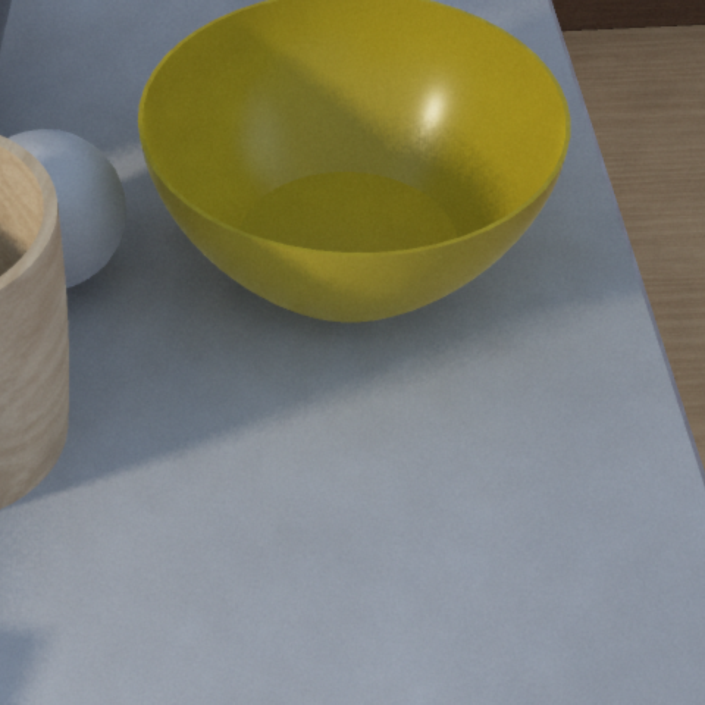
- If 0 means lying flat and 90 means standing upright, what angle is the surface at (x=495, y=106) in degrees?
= 64
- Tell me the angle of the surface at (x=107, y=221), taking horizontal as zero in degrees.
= 76
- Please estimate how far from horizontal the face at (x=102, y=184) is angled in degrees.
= 53
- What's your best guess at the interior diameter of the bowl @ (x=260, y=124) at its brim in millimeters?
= 109
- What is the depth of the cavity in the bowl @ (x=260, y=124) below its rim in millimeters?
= 45
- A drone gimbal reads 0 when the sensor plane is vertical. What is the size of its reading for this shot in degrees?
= 45
